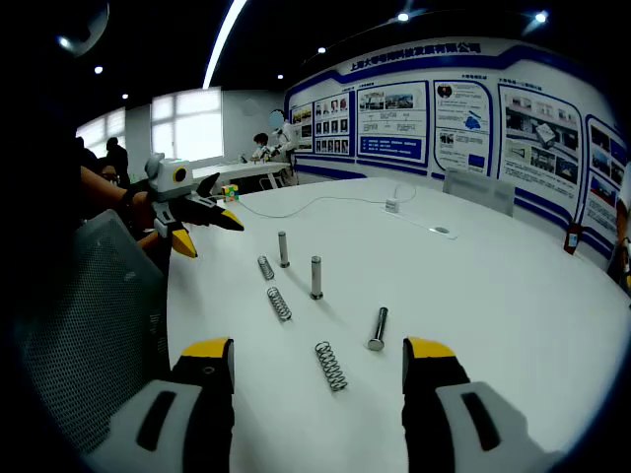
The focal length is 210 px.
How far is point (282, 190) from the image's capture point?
2.828 ft

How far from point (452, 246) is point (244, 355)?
439mm

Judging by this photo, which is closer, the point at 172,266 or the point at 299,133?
the point at 172,266

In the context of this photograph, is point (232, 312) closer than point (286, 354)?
No

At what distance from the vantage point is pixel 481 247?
386 millimetres

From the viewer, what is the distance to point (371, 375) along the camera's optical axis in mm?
162

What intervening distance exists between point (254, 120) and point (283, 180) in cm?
245.1

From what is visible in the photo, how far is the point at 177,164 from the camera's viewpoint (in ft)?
0.77

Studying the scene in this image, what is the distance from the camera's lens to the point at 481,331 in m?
0.18

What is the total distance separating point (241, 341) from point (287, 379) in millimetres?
70

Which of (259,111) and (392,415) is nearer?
(392,415)

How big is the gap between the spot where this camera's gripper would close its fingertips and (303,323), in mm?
108

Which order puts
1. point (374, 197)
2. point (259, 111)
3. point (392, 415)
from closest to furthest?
point (392, 415), point (374, 197), point (259, 111)

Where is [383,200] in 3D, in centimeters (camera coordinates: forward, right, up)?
(71.1, 22.8, 15.4)

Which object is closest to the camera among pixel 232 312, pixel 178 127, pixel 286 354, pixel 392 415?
pixel 392 415

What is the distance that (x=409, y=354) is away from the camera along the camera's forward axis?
7.6 cm

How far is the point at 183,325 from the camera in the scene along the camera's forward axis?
20.5 centimetres

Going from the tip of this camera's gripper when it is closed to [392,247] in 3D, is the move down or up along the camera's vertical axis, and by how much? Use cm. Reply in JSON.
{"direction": "up", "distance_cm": 5.3}

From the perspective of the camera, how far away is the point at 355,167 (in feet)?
9.85

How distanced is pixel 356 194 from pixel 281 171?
205.5 centimetres

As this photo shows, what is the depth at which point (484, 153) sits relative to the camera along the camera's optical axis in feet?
4.60

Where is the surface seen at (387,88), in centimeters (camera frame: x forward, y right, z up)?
(199.8, 87.4, 197.8)

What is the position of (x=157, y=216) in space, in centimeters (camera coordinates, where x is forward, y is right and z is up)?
(21.8, -22.0, 3.7)

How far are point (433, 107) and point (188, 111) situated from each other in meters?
4.37

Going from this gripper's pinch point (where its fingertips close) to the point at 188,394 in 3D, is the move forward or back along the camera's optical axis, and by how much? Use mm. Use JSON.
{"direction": "back", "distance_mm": 80}

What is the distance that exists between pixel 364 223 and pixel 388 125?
237.3 centimetres

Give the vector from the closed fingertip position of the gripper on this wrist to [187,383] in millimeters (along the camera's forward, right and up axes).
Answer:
(-75, -52, 11)
